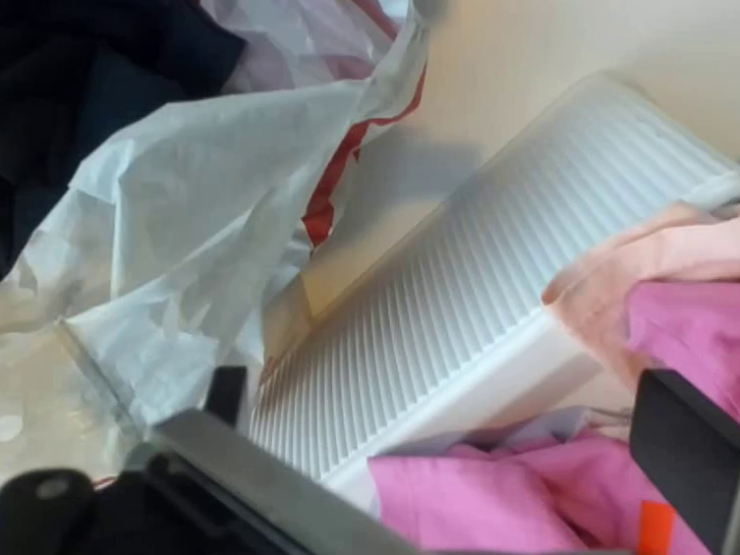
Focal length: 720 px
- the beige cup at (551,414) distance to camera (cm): not in view
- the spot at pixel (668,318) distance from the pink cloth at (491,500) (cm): 9.4
